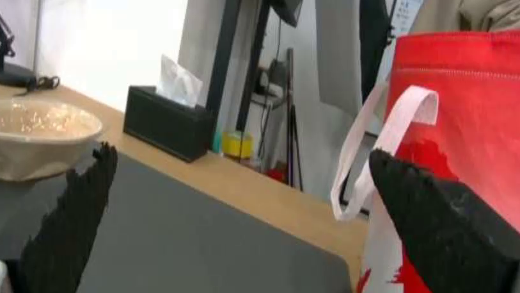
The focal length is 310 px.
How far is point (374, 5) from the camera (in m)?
1.64
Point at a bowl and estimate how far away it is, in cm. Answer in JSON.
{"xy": [24, 139], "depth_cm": 42.2}
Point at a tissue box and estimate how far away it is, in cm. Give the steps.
Location: (180, 129)
Opposite edges: (126, 105), (210, 141)
Span in the image = √((210 − 126)² + (141 − 105)²) = 91 px
Actual span ≈ 22.7 cm
Depth = focal length × actual span ÷ span in the image = 310 × 22.7 ÷ 91 = 77.3 cm
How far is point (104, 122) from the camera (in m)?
0.84
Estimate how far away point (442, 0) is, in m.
1.01
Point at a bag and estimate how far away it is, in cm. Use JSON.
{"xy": [456, 97], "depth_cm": 25.2}
